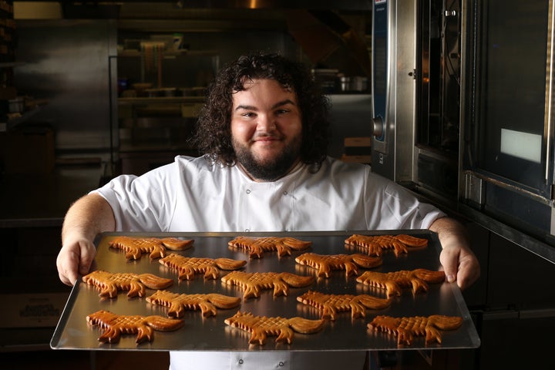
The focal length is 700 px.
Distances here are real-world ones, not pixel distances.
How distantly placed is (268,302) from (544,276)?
105 cm

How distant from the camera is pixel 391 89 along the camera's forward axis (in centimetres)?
279

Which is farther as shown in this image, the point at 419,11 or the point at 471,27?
the point at 419,11

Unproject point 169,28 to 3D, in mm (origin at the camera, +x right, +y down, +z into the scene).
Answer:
(-1094, -1577, 7094)

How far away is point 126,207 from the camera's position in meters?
2.18

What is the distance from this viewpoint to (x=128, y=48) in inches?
246

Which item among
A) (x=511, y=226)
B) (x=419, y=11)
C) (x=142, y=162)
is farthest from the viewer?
(x=142, y=162)

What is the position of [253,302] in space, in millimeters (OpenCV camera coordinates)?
(-52, 250, 1493)

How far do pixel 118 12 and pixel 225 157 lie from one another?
410 centimetres

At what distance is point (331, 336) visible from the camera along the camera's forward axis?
133 centimetres

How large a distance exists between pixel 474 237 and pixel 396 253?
0.54 meters

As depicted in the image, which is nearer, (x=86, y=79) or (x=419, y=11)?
(x=419, y=11)

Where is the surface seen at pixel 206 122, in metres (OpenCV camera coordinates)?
(-0.24, -0.21, 2.38)

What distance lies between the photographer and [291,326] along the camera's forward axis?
4.40ft

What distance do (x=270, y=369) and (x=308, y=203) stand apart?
55 cm

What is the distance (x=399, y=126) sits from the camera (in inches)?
109

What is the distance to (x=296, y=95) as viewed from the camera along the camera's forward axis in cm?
221

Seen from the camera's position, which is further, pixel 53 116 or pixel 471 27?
pixel 53 116

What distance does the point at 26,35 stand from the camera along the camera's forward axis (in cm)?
586

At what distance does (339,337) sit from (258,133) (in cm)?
92

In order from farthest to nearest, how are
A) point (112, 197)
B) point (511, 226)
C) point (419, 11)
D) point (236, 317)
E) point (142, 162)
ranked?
point (142, 162), point (419, 11), point (112, 197), point (511, 226), point (236, 317)

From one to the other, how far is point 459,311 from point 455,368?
0.93 m

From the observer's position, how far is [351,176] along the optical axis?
7.36 feet
